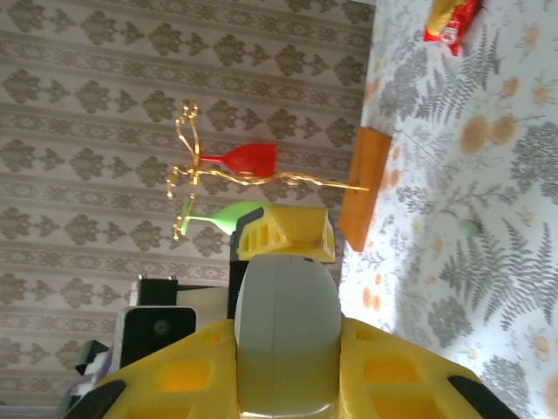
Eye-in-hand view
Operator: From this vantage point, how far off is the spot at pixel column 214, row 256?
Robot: 77.7 centimetres.
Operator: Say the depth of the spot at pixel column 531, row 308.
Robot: 27.2 centimetres.
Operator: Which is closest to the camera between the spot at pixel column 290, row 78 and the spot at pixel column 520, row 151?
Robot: The spot at pixel column 520, row 151.
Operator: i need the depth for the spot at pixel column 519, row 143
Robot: 30.1 centimetres.
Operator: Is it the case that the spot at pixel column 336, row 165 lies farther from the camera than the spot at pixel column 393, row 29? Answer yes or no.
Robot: Yes.
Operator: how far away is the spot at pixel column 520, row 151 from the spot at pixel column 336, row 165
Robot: 50.8 centimetres.
